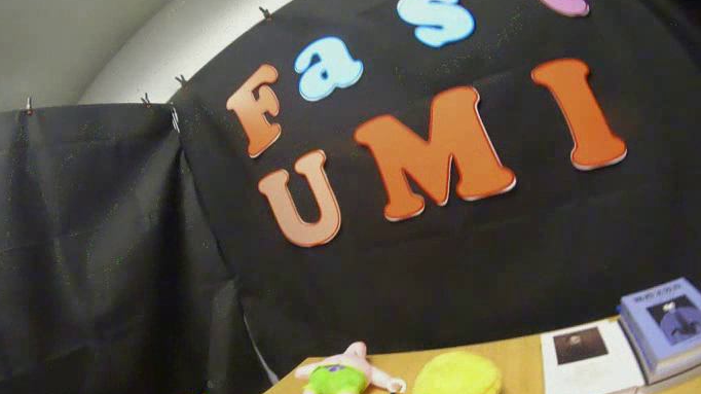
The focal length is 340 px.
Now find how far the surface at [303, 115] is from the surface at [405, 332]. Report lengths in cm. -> That's roughly 86.4 cm.
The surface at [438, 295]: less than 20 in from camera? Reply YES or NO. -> NO
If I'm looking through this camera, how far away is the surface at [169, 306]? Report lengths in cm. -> The camera is 103.7 cm from the surface at [169, 306].
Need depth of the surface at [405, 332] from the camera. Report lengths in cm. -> Looks like 94.7 cm.
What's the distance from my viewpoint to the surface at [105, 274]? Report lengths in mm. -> Roughly 891 mm.
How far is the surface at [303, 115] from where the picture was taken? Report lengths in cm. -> Its depth is about 110.4 cm.
